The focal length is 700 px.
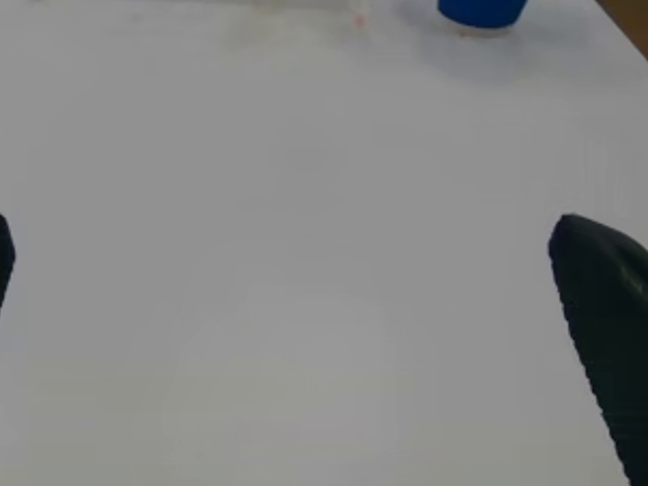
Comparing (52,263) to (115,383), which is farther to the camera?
(52,263)

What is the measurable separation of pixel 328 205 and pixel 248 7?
229mm

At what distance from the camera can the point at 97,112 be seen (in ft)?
1.28

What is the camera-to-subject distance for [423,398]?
27.2 centimetres

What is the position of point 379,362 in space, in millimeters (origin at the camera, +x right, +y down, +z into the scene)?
(21, 48, 283)

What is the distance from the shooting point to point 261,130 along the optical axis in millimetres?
397

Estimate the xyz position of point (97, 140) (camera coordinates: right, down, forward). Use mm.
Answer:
(-123, -55, 368)

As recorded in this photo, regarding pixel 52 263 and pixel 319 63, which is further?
pixel 319 63

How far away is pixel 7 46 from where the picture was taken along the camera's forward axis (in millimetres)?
434

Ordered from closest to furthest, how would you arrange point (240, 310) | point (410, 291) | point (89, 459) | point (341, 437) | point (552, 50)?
point (89, 459) → point (341, 437) → point (240, 310) → point (410, 291) → point (552, 50)

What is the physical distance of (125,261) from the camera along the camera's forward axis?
0.996ft

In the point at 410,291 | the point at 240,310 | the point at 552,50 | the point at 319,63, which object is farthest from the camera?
the point at 552,50

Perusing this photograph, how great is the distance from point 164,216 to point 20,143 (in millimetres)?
100

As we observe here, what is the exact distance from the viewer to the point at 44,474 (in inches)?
8.76

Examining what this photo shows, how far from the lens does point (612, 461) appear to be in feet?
0.87

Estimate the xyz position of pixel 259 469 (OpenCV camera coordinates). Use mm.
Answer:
(-23, 79, 238)

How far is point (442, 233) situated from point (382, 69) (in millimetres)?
161

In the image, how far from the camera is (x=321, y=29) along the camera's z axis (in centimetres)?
50.0

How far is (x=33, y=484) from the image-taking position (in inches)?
8.61

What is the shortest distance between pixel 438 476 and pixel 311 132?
0.22 m

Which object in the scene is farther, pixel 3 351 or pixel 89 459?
pixel 3 351

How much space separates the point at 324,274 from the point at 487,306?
72mm

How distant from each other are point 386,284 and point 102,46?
261 millimetres
